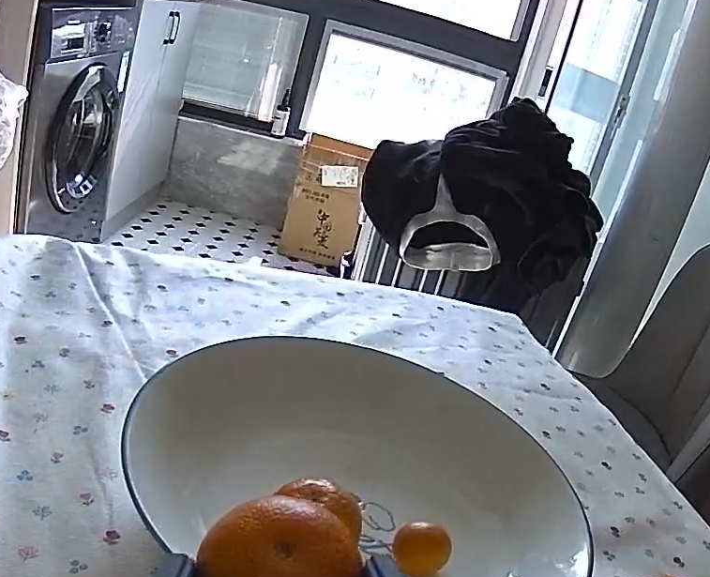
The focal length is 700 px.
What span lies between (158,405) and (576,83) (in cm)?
188.5

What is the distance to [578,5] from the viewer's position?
1981 millimetres

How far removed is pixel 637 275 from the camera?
1.24 metres

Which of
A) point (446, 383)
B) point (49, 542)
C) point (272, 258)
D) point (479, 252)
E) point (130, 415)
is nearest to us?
point (49, 542)

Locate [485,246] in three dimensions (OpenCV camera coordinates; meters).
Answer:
(0.224, -0.076, 1.191)

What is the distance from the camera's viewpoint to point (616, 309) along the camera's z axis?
127.5 centimetres

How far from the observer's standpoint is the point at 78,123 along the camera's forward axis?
5.493 ft

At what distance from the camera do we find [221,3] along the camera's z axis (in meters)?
2.56

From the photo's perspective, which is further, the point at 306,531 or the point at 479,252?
the point at 479,252

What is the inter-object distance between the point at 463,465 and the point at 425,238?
91.9 centimetres

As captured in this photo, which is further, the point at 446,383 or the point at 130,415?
the point at 446,383

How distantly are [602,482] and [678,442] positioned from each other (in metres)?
0.79

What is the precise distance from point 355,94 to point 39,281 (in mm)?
2447

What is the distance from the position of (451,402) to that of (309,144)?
2133mm

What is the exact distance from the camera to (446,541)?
26.4 cm

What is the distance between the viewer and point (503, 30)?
2545 mm

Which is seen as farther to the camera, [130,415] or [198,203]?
[198,203]

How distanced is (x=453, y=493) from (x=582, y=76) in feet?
5.87

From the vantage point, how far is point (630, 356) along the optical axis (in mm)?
1220

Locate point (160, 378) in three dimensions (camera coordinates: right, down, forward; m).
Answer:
(-0.081, 0.037, 0.282)

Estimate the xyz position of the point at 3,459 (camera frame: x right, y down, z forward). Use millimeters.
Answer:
(-147, 68, 260)

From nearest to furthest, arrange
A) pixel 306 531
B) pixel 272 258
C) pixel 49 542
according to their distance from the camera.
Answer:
pixel 306 531, pixel 49 542, pixel 272 258

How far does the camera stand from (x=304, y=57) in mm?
2637
